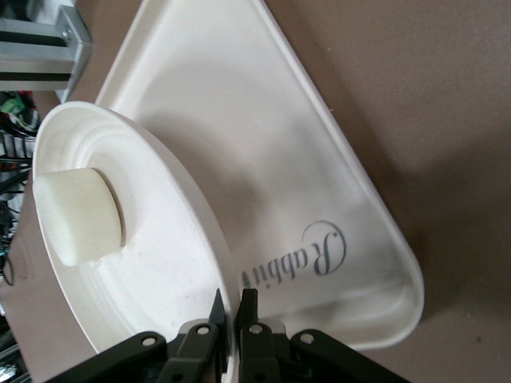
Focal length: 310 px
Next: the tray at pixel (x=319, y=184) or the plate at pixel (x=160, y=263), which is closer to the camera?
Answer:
the tray
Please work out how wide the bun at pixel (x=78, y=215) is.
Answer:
5.3 centimetres
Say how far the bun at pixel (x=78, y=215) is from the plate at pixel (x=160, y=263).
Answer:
6.3 centimetres
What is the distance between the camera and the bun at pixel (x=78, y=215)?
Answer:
20.6 centimetres
